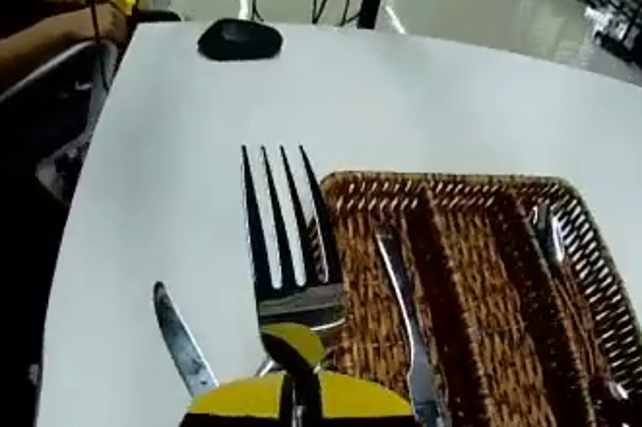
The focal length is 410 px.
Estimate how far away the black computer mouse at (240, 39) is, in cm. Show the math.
True span ≈ 9.8 cm
Opposite edges: (200, 39), (282, 39)
Span in pixels = 282 − 200 = 82 px
Depth = focal length × true span ÷ span in pixels = 410 × 9.8 ÷ 82 = 49.0 cm
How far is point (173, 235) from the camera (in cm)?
30.8
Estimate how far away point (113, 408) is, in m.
0.217
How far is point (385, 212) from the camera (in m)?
0.334
